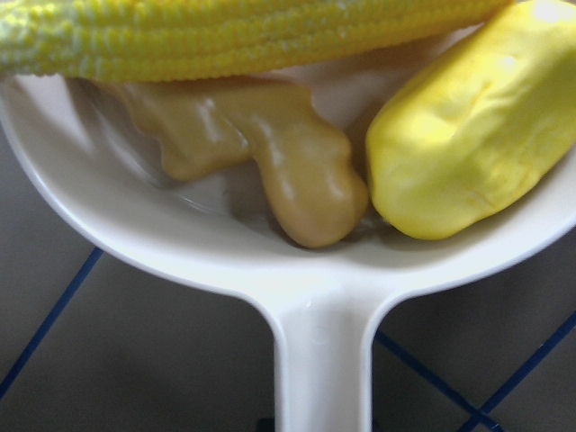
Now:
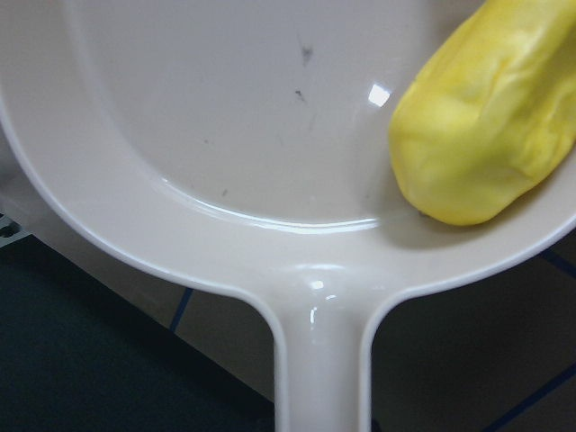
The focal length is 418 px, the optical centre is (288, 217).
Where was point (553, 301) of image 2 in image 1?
[403, 396]
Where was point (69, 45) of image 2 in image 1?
out of view
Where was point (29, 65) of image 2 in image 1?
out of view
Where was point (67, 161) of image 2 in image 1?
out of view
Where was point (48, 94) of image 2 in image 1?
out of view
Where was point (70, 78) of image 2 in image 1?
out of view
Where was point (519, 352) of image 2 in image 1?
out of view
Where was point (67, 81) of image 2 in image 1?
out of view
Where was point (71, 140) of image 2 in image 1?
out of view
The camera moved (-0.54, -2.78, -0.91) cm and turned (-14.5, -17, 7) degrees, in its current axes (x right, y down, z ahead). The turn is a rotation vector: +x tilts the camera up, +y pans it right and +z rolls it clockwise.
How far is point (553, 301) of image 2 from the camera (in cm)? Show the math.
Match in image 1: (403, 396)
Lens distortion: small
With the camera's turn undone = (403, 396) rotated by (14.5, 17, -7) degrees = (556, 273)
Shift in y = 273 − 301 = -28 px
Pixels from centre = 273 − 217 = 56 px
Depth = (focal length × move down − pixels from centre × move ahead) / shift = (418 × (-2.78) − 56 × (-0.91)) / (-28) = (-1162.04 − (-50.96)) / (-28) = -1111.08 / (-28) = 39.7 cm
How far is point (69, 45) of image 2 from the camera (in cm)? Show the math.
Match in image 1: out of view, so can't triangulate
Depth by eye ≈ 17.4 cm
